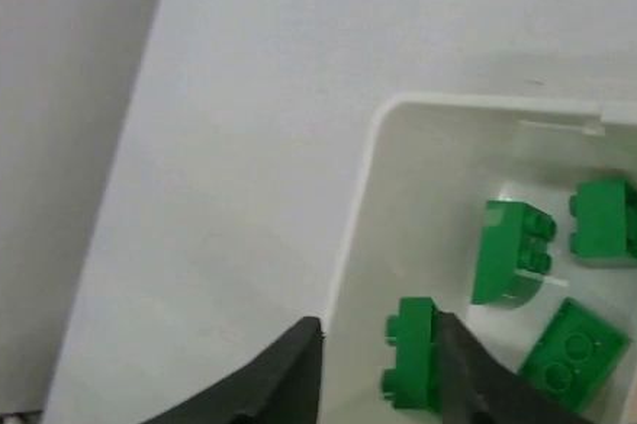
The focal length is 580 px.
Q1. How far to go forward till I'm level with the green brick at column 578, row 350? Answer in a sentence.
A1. The forward offset of the green brick at column 578, row 350 from the gripper's fingertips along the tool axis is 4 cm.

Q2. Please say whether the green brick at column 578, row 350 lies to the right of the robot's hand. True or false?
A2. True

